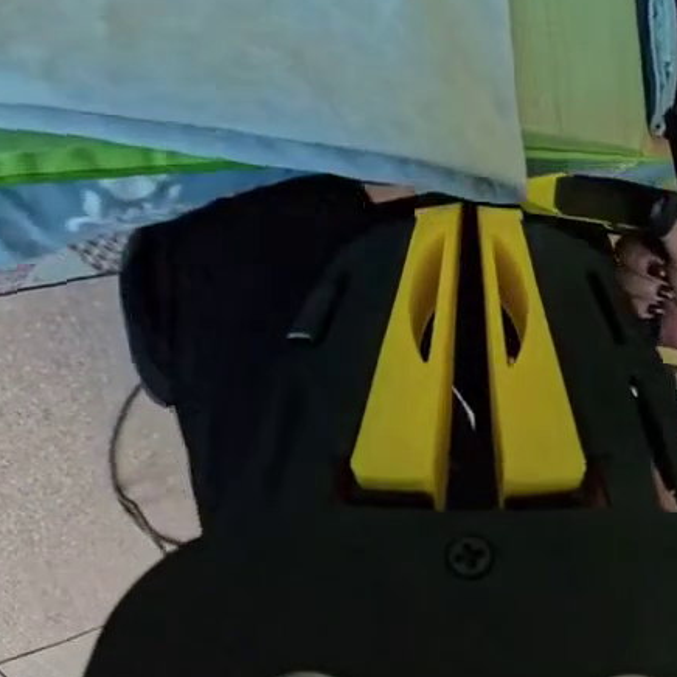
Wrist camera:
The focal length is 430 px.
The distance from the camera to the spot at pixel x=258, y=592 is 5.7 cm.
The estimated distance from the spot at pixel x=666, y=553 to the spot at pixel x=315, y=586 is 4.6 cm.
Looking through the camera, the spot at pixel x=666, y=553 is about 4.5 cm away.
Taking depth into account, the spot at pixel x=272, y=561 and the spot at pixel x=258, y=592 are 0.5 cm apart.
